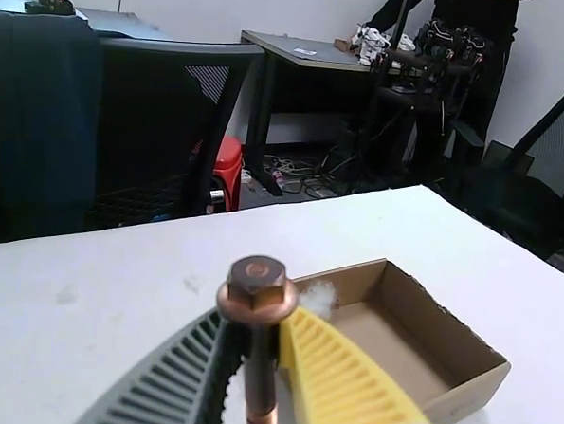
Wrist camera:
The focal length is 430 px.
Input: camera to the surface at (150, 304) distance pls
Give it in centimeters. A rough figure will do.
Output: 40 cm
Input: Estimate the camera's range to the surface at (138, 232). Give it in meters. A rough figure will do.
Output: 0.49 m
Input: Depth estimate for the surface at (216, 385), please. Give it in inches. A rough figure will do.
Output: 4 in
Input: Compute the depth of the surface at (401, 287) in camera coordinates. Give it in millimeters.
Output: 433 mm
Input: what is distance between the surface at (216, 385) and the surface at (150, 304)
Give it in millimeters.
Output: 330 mm
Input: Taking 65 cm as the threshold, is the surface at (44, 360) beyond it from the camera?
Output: no
